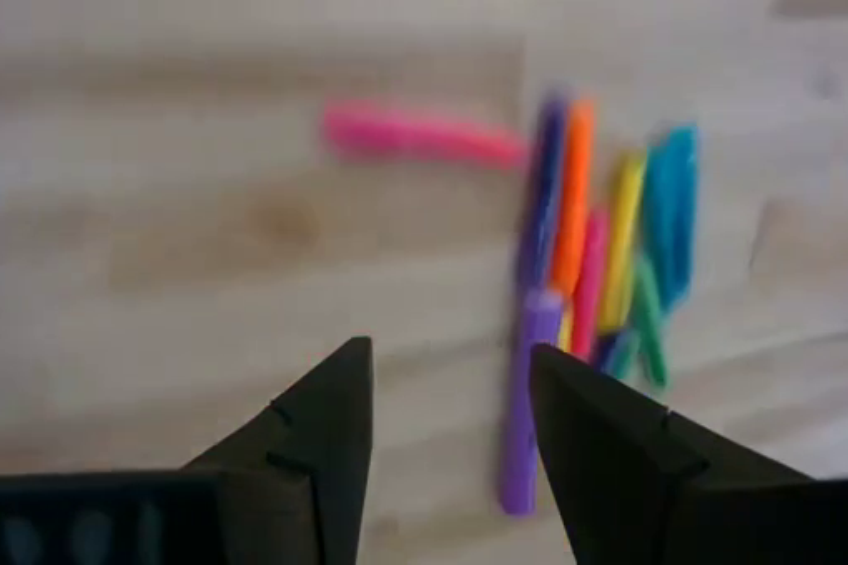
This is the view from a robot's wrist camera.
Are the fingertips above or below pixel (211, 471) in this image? above
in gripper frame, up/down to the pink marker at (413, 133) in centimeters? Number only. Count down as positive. -3.4
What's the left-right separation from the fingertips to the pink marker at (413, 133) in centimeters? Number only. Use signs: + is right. -0.9
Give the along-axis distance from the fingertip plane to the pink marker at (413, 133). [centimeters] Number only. 11.4
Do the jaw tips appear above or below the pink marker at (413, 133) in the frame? below
